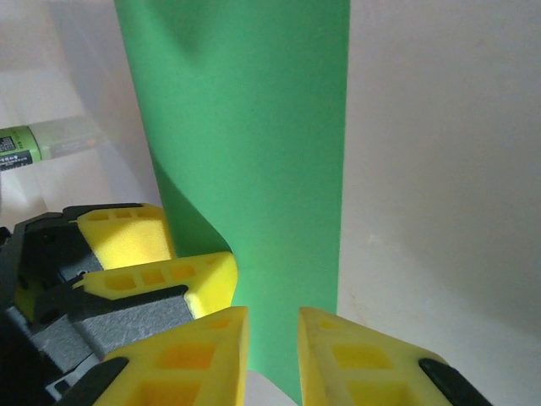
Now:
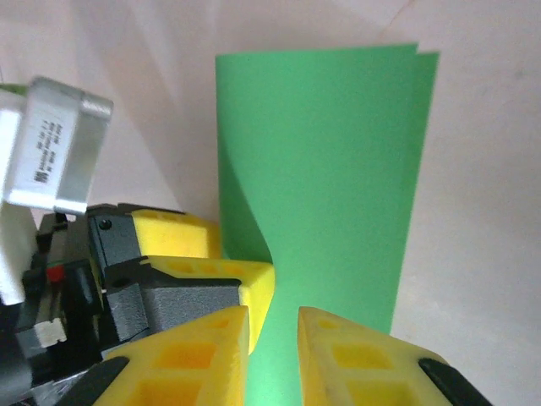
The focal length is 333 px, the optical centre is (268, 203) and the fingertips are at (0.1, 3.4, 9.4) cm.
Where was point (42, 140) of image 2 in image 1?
out of view
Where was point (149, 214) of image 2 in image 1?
[98, 216]
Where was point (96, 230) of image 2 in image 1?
[40, 246]
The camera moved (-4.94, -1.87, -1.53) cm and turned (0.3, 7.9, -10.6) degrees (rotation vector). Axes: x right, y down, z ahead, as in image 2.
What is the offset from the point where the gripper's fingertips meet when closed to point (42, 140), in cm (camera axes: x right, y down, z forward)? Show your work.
In image 1: out of view, so can't triangulate
Depth ~ 10.7 cm
Right of the camera = (x - centre x) * depth / focal length = (42 - 268) * 10.7 / 333 = -7.3 cm
Down from the camera = (y - centre y) * depth / focal length = (140 - 203) * 10.7 / 333 = -2.0 cm
Offset = (right, down, depth) - fingertips = (-7.3, -2.0, 10.7) - (0.1, 3.4, 9.4) = (-7.4, -5.4, 1.3) cm
Between the fingers? no
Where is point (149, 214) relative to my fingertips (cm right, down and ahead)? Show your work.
In image 1: (98, 216)
Lens distortion: small
Without the rotation = (98, 216) rotated by (-0.3, -7.9, 10.6) degrees = (36, 180)
Parallax in x = 36 - 149 = -113 px
Pixels from centre = 36 - 268 = -232 px
Depth = (focal length * move right - pixels from centre * move ahead) / parallax = (333 * (-4.94) - (-232) * (-1.53)) / (-113) = (-1645.02 - 354.96) / (-113) = -1999.98 / (-113) = 17.7 cm
Right of the camera = (x - centre x) * depth / focal length = (149 - 268) * 17.7 / 333 = -6.3 cm
Down from the camera = (y - centre y) * depth / focal length = (214 - 203) * 17.7 / 333 = 0.6 cm
Offset = (right, down, depth) - fingertips = (-6.3, 0.6, 17.7) - (0.1, 3.4, 9.4) = (-6.4, -2.8, 8.3) cm
Between the fingers? no
